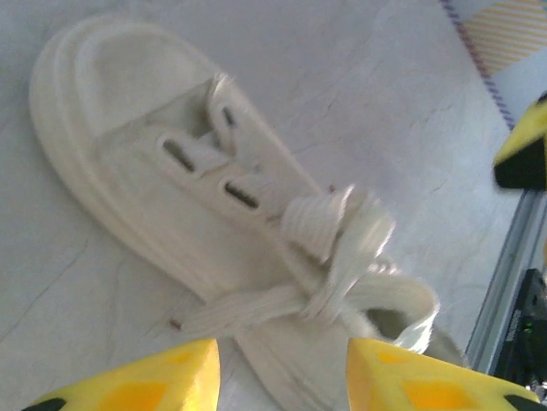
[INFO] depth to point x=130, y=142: 15.4 cm
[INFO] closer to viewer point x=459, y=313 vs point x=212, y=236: point x=212, y=236
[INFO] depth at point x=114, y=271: 18.2 cm
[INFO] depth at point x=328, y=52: 32.1 cm
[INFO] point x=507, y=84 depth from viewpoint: 54.7 cm
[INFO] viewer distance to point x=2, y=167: 16.6 cm
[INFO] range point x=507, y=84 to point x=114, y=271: 59.4 cm
